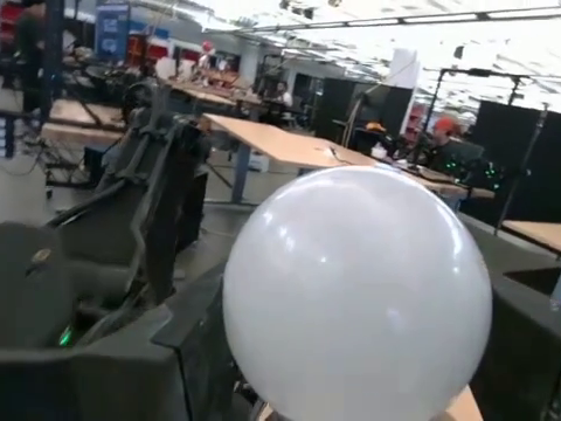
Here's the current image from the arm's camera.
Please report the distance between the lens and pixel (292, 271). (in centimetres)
7.3 centimetres
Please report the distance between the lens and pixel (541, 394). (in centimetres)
6.0 centimetres
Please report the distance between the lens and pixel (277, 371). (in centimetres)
7.4 centimetres
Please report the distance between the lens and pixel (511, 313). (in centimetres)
6.7 centimetres
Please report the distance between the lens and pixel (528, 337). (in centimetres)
6.3 centimetres
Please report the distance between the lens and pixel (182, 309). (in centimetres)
7.3 centimetres
